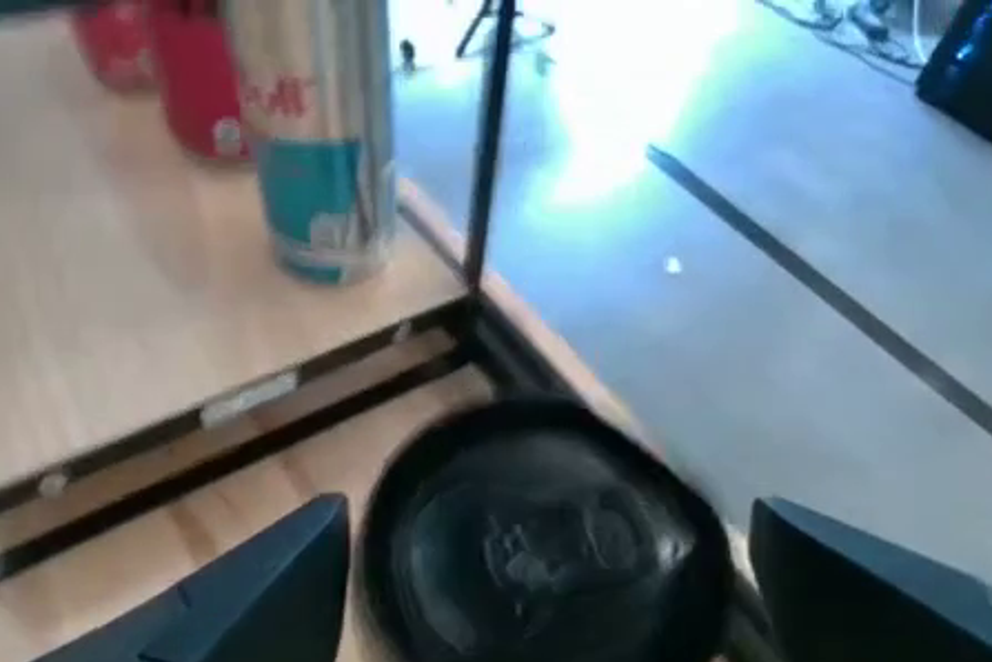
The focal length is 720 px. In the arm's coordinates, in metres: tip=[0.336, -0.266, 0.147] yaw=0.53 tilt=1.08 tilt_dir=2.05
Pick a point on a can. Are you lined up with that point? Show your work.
Can: at (307, 43)
Where the gripper would land if lowered vertically: (571, 524)
Error right in the image ≈ -0.069 m
Error up in the image ≈ 0.161 m
Image right, in the arm's axes = (cos(yaw), sin(yaw)) = (cos(0.53), sin(0.53)) = (0.863, 0.506)
Image up, in the arm's axes = (-sin(yaw), cos(yaw)) = (-0.506, 0.863)
Move = error right × image right + error up × image up = -0.069 × (0.863, 0.506) + 0.161 × (-0.506, 0.863) = (-0.141, 0.104) m
Goal = tip + move = (0.336, -0.266) + (-0.141, 0.104) = (0.195, -0.162) m
Length of the move = √((-0.141)² + 0.104²) = 0.175 m
Lined up (within 0.02 m)? 0.175 ≥ 0.02, so no
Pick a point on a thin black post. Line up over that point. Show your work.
Thin black post: at (496, 81)
Where the gripper would land if lowered vertically: (571, 524)
Error right in the image ≈ -0.013 m
Error up in the image ≈ 0.164 m
Image right, in the arm's axes = (cos(yaw), sin(yaw)) = (cos(0.53), sin(0.53)) = (0.863, 0.506)
Image up, in the arm's axes = (-sin(yaw), cos(yaw)) = (-0.506, 0.863)
Move = error right × image right + error up × image up = -0.013 × (0.863, 0.506) + 0.164 × (-0.506, 0.863) = (-0.094, 0.135) m
Goal = tip + move = (0.336, -0.266) + (-0.094, 0.135) = (0.242, -0.131) m
Length of the move = √((-0.094)² + 0.135²) = 0.165 m
Already lined up (within 0.02 m)? 0.165 ≥ 0.02, so no
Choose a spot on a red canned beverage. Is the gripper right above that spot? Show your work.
Red canned beverage: at (200, 85)
Where the gripper would land if lowered vertically: (571, 524)
Error right in the image ≈ -0.130 m
Error up in the image ≈ 0.231 m
Image right, in the arm's axes = (cos(yaw), sin(yaw)) = (cos(0.53), sin(0.53)) = (0.863, 0.506)
Image up, in the arm's axes = (-sin(yaw), cos(yaw)) = (-0.506, 0.863)
Move = error right × image right + error up × image up = -0.130 × (0.863, 0.506) + 0.231 × (-0.506, 0.863) = (-0.229, 0.134) m
Goal = tip + move = (0.336, -0.266) + (-0.229, 0.134) = (0.107, -0.132) m
Length of the move = √((-0.229)² + 0.134²) = 0.265 m
Lined up (within 0.02 m)? 0.265 ≥ 0.02, so no
